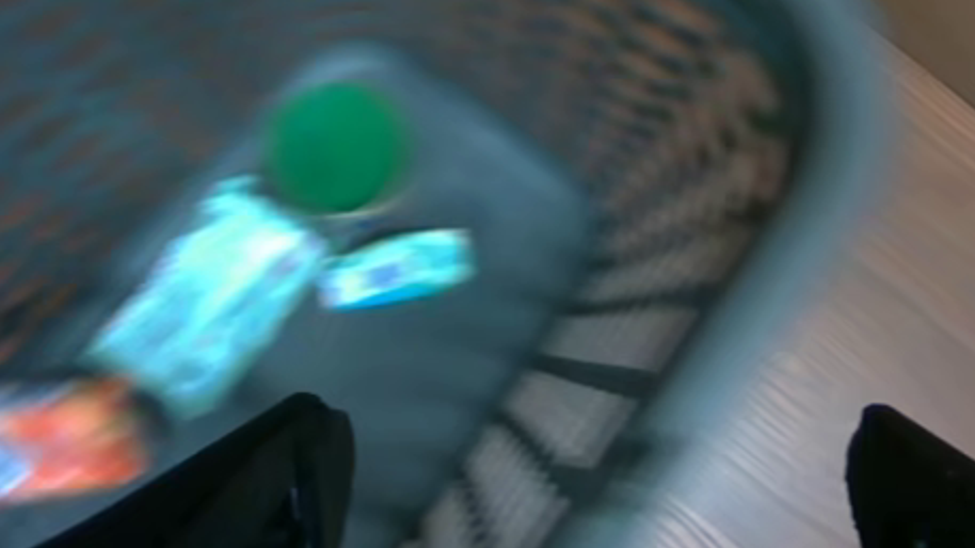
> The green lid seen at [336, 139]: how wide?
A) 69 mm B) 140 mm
A
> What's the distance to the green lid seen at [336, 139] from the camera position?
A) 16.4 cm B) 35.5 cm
B
